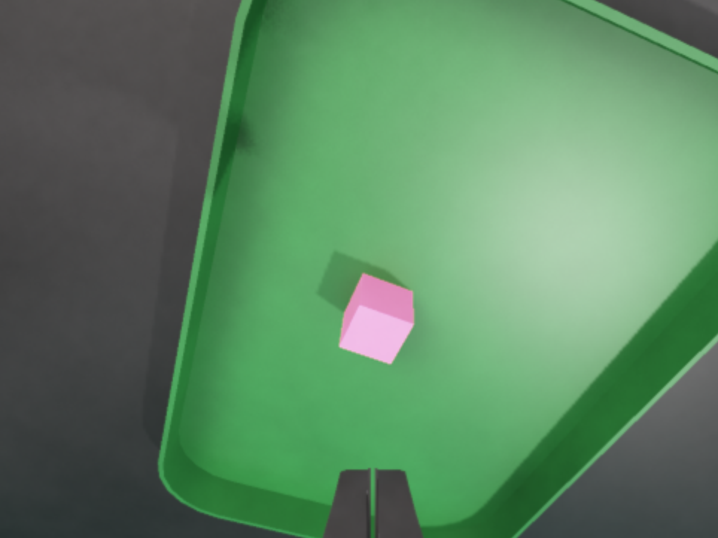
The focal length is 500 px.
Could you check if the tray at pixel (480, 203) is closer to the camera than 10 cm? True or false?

False

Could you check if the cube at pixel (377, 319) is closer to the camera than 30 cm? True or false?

True

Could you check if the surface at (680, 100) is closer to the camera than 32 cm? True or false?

True

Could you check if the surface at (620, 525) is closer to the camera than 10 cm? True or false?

False

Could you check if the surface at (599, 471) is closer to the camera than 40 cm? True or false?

True

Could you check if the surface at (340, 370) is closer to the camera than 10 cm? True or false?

False

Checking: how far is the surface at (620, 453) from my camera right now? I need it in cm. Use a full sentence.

The z-distance from the camera to the surface at (620, 453) is 25.1 cm.

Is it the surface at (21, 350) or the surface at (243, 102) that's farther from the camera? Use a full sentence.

Of the surface at (21, 350) and the surface at (243, 102), the one sitting further away is the surface at (21, 350).

